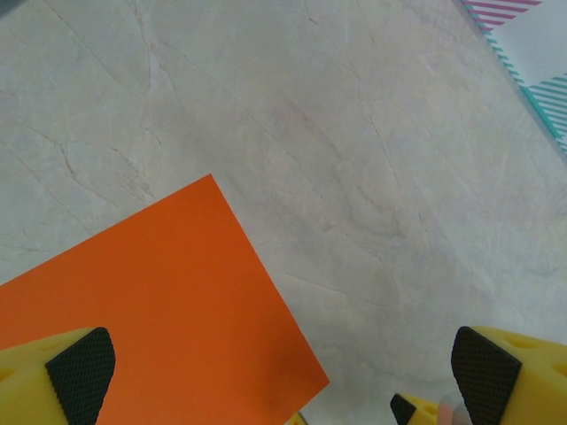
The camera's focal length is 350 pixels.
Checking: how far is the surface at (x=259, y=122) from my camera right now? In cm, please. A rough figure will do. roughly 27 cm
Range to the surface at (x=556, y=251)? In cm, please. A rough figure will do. roughly 42 cm
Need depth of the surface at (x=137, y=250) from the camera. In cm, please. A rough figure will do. roughly 23 cm
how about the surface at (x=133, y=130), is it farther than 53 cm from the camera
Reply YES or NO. NO
